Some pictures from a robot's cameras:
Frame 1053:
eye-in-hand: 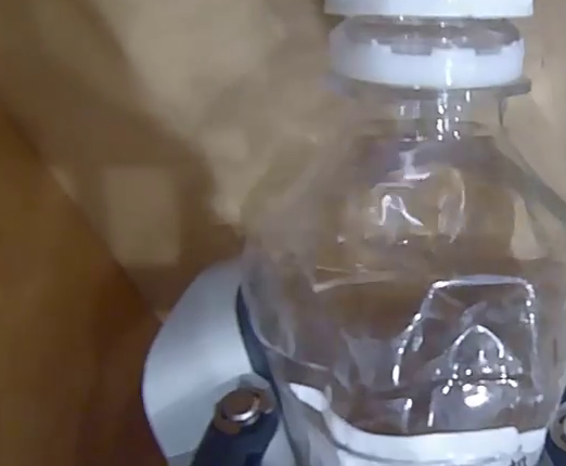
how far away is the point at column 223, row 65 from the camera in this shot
The depth is 12cm.

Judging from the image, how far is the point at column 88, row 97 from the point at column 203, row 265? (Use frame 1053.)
Estimated: 5cm.

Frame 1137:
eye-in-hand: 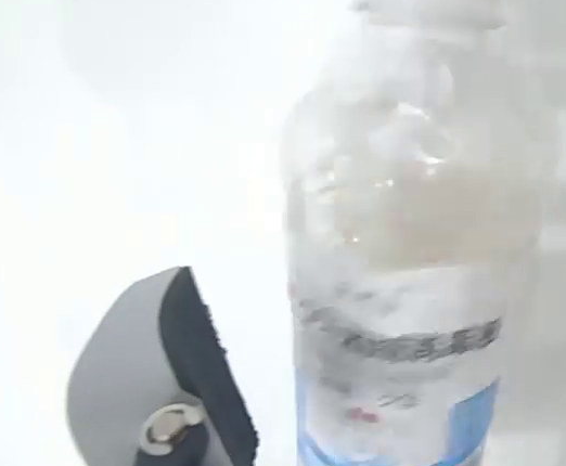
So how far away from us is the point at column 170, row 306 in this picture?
Looks like 11cm.

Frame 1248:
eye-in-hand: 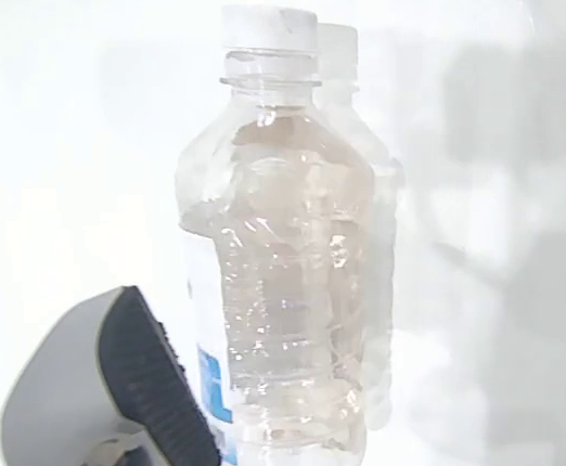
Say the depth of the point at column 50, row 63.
About 24cm from the camera.

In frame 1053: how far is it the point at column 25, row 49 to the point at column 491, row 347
They're about 12cm apart.

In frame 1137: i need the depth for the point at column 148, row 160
Depth: 20cm.

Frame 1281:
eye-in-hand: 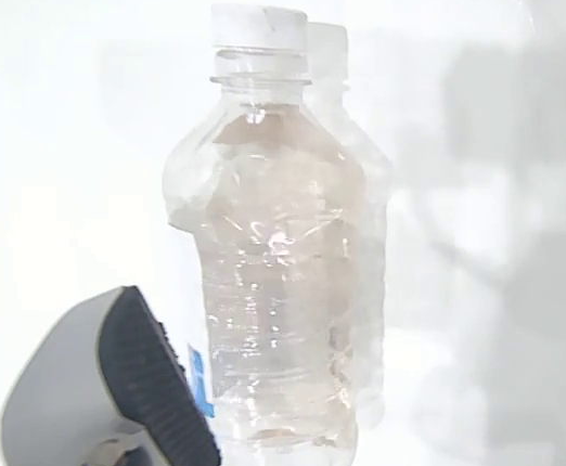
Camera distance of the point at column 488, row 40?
Its depth is about 18cm.

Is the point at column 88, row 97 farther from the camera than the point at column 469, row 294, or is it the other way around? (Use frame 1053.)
It would be the point at column 88, row 97.

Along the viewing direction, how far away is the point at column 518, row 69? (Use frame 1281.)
I'd estimate 18cm.

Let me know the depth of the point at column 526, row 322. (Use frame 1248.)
Somewhere near 21cm.

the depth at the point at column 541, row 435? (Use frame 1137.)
The camera is 20cm from the point at column 541, row 435.

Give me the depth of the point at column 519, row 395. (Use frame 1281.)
Somewhere near 22cm.

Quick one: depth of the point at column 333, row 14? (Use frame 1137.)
Around 16cm.

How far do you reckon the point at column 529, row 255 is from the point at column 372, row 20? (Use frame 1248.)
roughly 11cm

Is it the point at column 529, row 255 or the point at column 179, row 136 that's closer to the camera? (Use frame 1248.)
The point at column 529, row 255 is the nearer one.

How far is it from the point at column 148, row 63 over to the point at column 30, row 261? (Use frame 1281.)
I'd say 11cm.

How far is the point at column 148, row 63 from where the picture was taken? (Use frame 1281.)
Depth: 23cm.

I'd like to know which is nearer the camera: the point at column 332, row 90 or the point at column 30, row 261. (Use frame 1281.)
It's the point at column 332, row 90.

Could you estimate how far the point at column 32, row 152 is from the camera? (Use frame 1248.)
26cm or so.

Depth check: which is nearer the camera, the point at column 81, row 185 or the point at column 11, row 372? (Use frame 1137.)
It looks like the point at column 81, row 185 is nearer.

